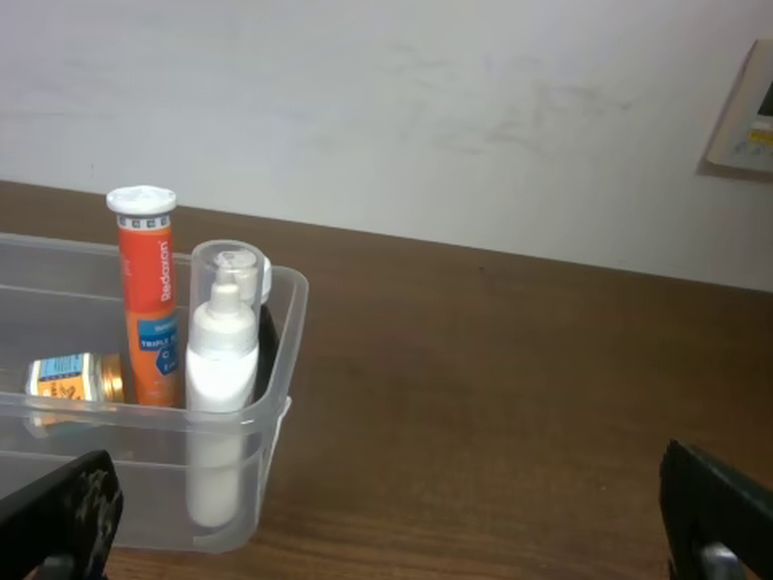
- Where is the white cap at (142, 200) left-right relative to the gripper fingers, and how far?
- Looks like 11.9 centimetres to the left.
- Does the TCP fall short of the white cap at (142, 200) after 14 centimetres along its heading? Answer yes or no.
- yes
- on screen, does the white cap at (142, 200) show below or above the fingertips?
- The white cap at (142, 200) appears above the fingertips in the 2D image.
